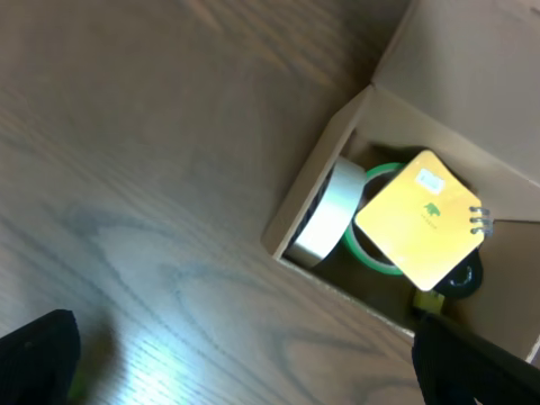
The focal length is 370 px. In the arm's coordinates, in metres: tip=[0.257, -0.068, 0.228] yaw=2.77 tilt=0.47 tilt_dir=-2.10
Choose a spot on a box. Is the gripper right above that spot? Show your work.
Box: pixel (482, 95)
Where the gripper would land: (221, 241)
Error right in the picture ≈ 0.176 m
Error up in the picture ≈ 0.110 m
Picture right, in the arm's axes = (cos(yaw), sin(yaw)) = (cos(2.77), sin(2.77)) = (-0.932, 0.363)
Picture up, in the arm's axes = (-sin(yaw), cos(yaw)) = (-0.363, -0.932)
Move = error right * picture right + error up * picture up = 0.176 * (-0.932, 0.363) + 0.110 * (-0.363, -0.932) = (-0.204, -0.039) m
Goal = tip + move = (0.257, -0.068) + (-0.204, -0.039) = (0.053, -0.107) m
Distance to move = sqrt((-0.204)^2 + (-0.039)^2) = 0.208 m
Lined up (within 0.02 m)? 0.208 >= 0.02, so no
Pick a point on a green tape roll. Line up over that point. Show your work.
Green tape roll: pixel (389, 168)
Where the gripper would land: (221, 241)
Error right in the picture ≈ 0.131 m
Error up in the picture ≈ 0.063 m
Picture right, in the arm's axes = (cos(yaw), sin(yaw)) = (cos(2.77), sin(2.77)) = (-0.932, 0.363)
Picture up, in the arm's axes = (-sin(yaw), cos(yaw)) = (-0.363, -0.932)
Move = error right * picture right + error up * picture up = 0.131 * (-0.932, 0.363) + 0.063 * (-0.363, -0.932) = (-0.145, -0.011) m
Goal = tip + move = (0.257, -0.068) + (-0.145, -0.011) = (0.112, -0.079) m
Distance to move = sqrt((-0.145)^2 + (-0.011)^2) = 0.145 m
Lined up already (within 0.02 m)? 0.145 >= 0.02, so no
